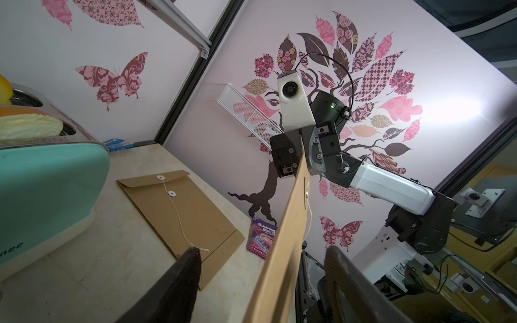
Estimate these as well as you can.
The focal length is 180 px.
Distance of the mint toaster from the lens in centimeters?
22.0 centimetres.
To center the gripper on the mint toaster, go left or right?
Left.
